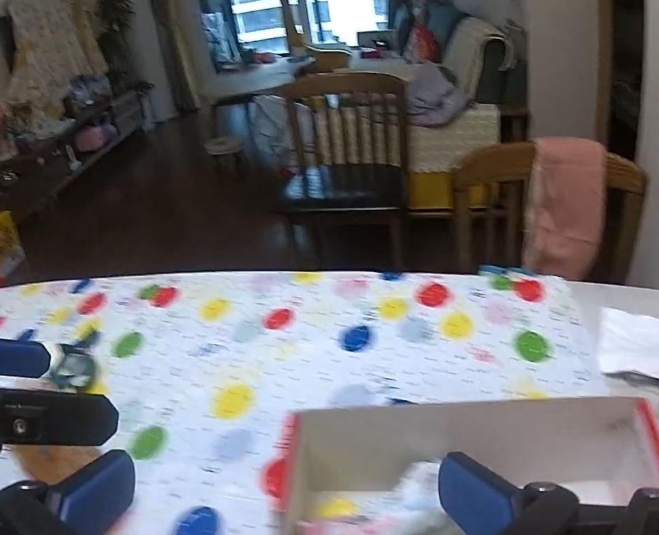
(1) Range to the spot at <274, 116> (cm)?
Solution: ~262.3 cm
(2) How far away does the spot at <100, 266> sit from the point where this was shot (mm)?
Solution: ~2435 mm
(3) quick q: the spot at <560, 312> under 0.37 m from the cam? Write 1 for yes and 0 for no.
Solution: 0
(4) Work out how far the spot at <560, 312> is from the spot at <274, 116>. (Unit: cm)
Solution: ~228.2 cm
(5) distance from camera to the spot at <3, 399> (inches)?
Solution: ~5.3 in
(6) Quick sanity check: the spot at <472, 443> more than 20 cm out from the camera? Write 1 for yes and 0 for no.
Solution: 1
